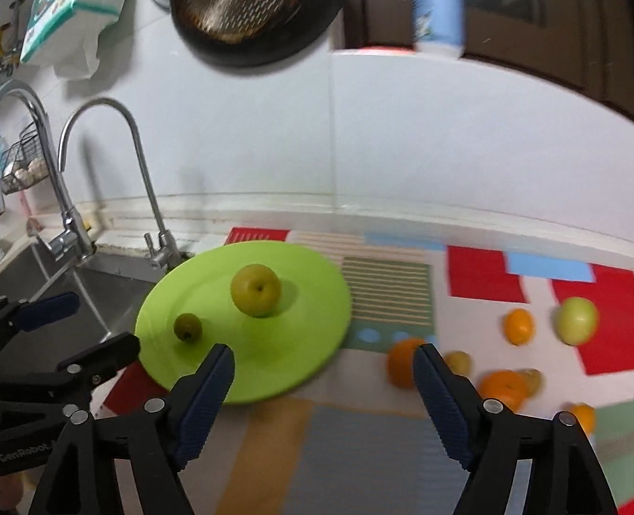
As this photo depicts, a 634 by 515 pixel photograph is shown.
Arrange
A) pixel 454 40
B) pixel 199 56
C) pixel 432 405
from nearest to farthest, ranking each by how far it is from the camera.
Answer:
pixel 432 405 < pixel 454 40 < pixel 199 56

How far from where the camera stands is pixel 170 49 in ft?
0.939

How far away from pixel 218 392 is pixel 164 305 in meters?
0.228

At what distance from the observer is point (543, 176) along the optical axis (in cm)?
27.4

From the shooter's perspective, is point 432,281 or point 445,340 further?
point 432,281

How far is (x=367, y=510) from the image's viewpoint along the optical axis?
0.128 m

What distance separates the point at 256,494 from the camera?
0.458ft

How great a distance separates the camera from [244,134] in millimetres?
349

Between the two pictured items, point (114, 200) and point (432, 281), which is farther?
point (114, 200)

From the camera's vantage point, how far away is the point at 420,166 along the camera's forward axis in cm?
32.1

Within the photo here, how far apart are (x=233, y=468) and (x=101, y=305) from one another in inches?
13.04

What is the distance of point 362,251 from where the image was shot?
35.1 centimetres

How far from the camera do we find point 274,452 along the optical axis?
0.549 ft

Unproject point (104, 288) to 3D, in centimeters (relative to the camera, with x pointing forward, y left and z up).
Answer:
(36.9, 34.1, -4.6)

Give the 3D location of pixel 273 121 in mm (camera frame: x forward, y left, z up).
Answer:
(330, 56, 171)

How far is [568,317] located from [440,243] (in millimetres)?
188

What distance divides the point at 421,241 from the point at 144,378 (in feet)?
1.142

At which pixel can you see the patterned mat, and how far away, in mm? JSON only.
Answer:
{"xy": [366, 465], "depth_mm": 156}
